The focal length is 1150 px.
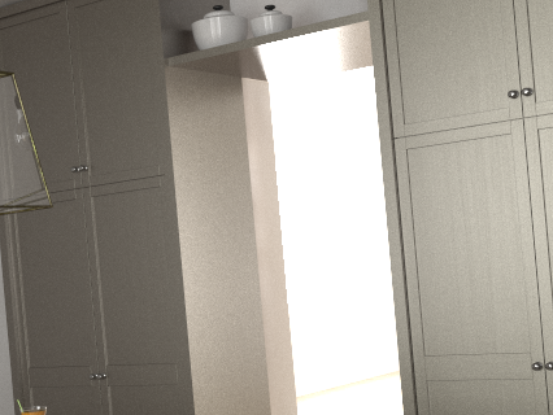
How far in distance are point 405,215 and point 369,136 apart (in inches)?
263

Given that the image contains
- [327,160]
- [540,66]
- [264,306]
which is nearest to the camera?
[540,66]

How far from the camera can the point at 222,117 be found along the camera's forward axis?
5.12 meters

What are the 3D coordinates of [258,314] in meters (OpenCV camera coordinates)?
(-0.08, 0.48, 5.20)

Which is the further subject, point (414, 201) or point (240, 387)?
point (240, 387)

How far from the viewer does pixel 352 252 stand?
409 inches

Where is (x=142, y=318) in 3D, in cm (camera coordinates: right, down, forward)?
(-58, 48, 490)

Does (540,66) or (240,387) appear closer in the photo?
(540,66)

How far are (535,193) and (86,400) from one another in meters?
2.22

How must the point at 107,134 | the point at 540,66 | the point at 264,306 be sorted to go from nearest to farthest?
the point at 540,66 < the point at 107,134 < the point at 264,306

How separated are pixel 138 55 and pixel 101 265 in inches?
36.4

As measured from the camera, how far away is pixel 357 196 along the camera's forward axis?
10569 mm

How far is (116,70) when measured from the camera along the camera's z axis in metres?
4.97

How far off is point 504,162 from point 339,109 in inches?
253

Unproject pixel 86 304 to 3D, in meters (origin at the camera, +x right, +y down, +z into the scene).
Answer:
(-0.84, 0.43, 5.06)

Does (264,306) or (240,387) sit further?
(264,306)

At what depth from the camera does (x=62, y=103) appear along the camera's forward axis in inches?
202

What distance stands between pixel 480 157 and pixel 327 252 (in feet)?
20.7

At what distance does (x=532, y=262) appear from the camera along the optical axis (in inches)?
158

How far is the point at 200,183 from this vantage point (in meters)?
4.93

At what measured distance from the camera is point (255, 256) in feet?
17.2

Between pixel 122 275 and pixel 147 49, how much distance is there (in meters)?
0.97

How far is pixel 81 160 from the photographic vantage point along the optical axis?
5.07 meters
